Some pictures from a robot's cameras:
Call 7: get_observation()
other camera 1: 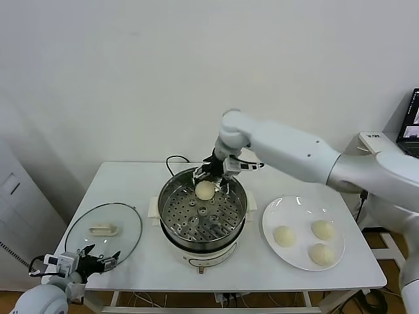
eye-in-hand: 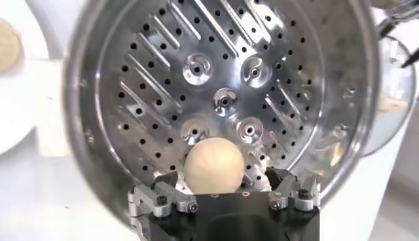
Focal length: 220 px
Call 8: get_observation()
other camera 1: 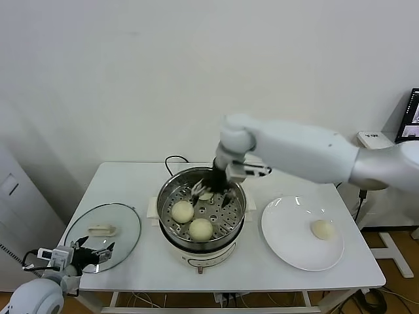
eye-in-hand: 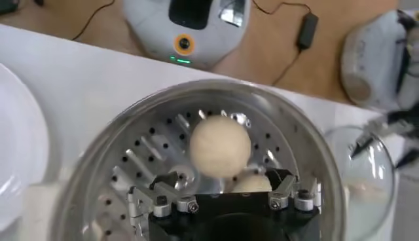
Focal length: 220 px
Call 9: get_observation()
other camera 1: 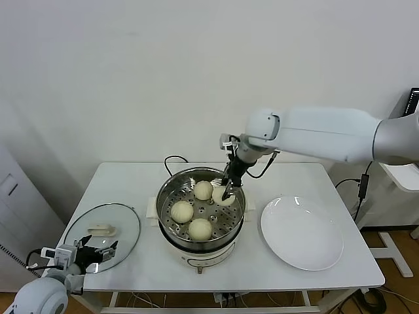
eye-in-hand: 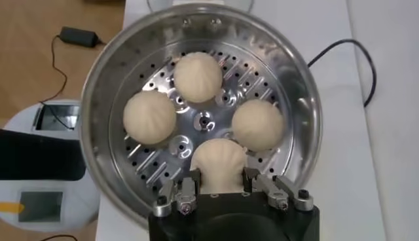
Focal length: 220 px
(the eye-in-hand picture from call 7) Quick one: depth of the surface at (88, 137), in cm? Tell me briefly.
18 cm.
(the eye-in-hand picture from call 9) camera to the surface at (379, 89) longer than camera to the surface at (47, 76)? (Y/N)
N
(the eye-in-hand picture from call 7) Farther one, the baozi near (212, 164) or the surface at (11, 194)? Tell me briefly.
That would be the surface at (11, 194).
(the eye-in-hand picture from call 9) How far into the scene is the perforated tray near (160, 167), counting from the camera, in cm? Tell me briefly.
Roughly 31 cm from the viewpoint.
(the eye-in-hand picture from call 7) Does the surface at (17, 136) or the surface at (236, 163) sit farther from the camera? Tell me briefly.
Farther: the surface at (17, 136)
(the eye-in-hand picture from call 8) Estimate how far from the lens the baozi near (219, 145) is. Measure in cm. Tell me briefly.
23 cm.
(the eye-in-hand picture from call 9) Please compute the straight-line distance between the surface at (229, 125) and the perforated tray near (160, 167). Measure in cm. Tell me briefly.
They're about 12 cm apart.
